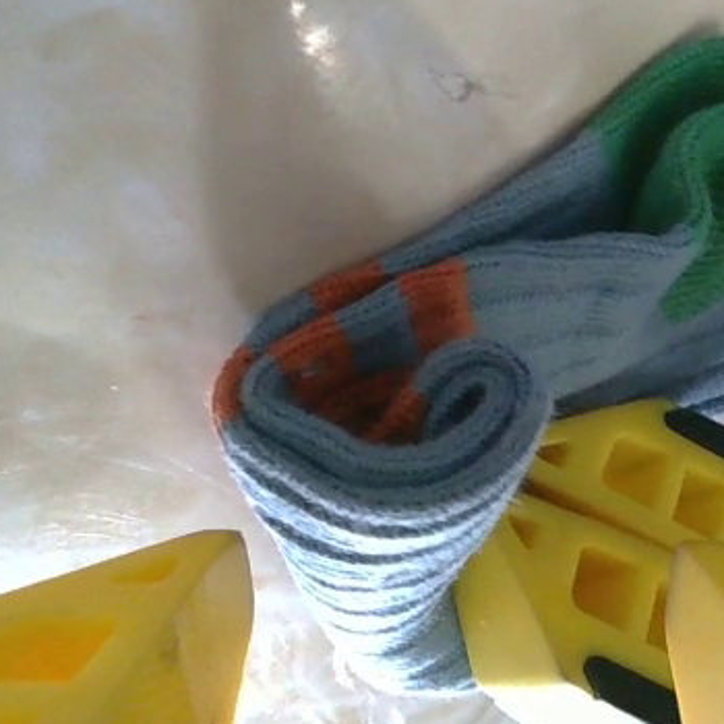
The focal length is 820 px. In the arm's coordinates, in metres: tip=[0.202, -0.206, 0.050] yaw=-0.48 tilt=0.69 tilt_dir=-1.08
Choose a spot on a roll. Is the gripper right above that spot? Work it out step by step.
Roll: pixel (385, 460)
Spot straight below the gripper: (360, 430)
Offset right in the picture: about -0.002 m
Offset up in the picture: about 0.010 m, after correcting for the viewing angle (in raw pixels, the point is below the landing spot)
Picture right, in the arm's axes = (cos(yaw), sin(yaw)) = (cos(-0.48), sin(-0.48)) = (0.887, -0.462)
Picture up, in the arm's axes = (-sin(yaw), cos(yaw)) = (0.462, 0.887)
Move = offset right * picture right + offset up * picture up = -0.002 * (0.887, -0.462) + 0.010 * (0.462, 0.887) = (0.003, 0.010) m
New position = tip + move = (0.202, -0.206) + (0.003, 0.010) = (0.205, -0.196) m
Distance to move = sqrt(0.003^2 + 0.010^2) = 0.010 m
Lined up (within 0.02 m)? 0.010 < 0.02, so yes
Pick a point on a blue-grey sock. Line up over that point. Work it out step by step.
Blue-grey sock: pixel (716, 222)
Spot straight below the gripper: (360, 430)
Offset right in the picture: about 0.061 m
Offset up in the picture: about 0.008 m
Picture right, in the arm's axes = (cos(yaw), sin(yaw)) = (cos(-0.48), sin(-0.48)) = (0.887, -0.462)
Picture up, in the arm's axes = (-sin(yaw), cos(yaw)) = (0.462, 0.887)
Move = offset right * picture right + offset up * picture up = 0.061 * (0.887, -0.462) + 0.008 * (0.462, 0.887) = (0.058, -0.021) m
New position = tip + move = (0.202, -0.206) + (0.058, -0.021) = (0.260, -0.227) m
Distance to move = sqrt(0.058^2 + (-0.021)^2) = 0.062 m
Lined up before moving (within 0.02 m)? 0.062 >= 0.02, so no
